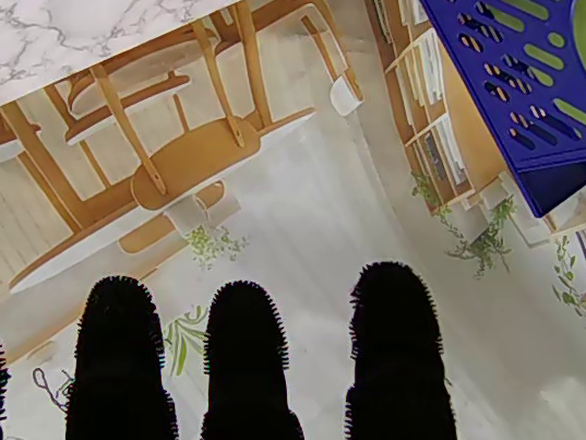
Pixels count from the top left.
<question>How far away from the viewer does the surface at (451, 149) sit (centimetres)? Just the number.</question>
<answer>90.6</answer>
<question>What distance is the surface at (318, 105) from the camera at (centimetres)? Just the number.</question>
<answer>76.2</answer>
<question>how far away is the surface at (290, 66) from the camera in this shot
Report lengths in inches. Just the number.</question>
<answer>28.7</answer>
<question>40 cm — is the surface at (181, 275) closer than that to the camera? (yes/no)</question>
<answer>No</answer>
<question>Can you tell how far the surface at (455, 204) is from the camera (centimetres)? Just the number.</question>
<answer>91.2</answer>
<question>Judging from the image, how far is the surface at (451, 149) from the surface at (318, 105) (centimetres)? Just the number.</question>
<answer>25.3</answer>
